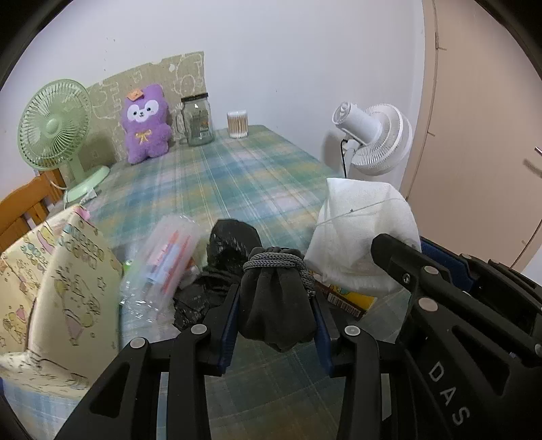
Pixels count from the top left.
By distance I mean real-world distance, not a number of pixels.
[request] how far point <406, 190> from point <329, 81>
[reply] About 824 mm, straight-line.
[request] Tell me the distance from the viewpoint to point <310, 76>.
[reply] I'd estimate 565 mm.
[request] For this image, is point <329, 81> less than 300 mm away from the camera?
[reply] no
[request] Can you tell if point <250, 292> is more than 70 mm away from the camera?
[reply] yes
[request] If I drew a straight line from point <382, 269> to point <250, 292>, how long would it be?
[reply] Estimated: 77 mm.
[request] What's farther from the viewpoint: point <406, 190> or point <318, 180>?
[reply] I think point <406, 190>.
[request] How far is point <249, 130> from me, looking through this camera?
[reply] 572 mm, roughly.
